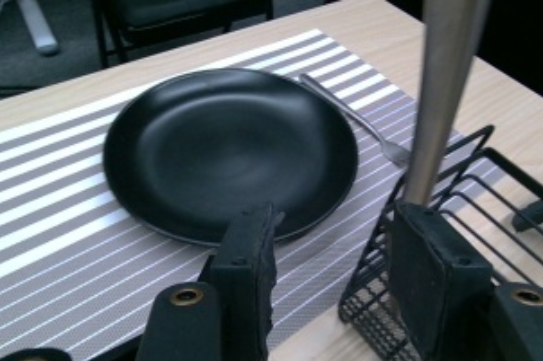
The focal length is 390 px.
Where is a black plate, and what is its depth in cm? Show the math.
Pixel: (227, 142)
Edge pixels: (105, 166), (354, 145)
Span in the image = √((354 − 105)² + (166 − 145)²) = 250 px
True span ≈ 20.4 cm
Depth = focal length × true span ÷ span in the image = 390 × 20.4 ÷ 250 = 31.8 cm
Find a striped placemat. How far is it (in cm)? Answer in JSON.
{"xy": [49, 272], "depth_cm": 27.4}
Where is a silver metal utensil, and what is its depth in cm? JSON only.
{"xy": [396, 153], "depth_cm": 37.5}
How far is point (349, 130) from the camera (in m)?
0.351
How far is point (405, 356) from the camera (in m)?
0.250
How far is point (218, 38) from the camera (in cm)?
47.0
